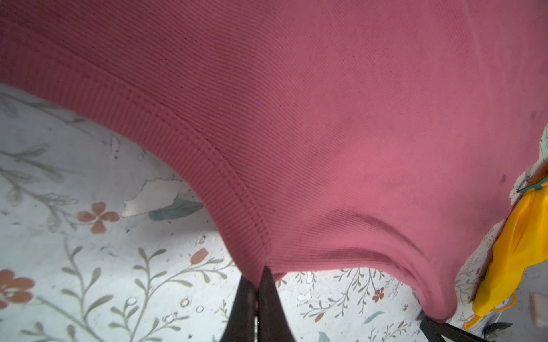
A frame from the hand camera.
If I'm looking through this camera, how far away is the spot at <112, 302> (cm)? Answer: 9.9
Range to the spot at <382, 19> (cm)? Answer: 11.0
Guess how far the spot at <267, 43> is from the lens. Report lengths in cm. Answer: 9.1
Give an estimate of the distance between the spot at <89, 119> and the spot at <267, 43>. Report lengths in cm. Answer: 8.1
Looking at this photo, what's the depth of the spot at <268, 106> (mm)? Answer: 97
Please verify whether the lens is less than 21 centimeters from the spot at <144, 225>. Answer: Yes
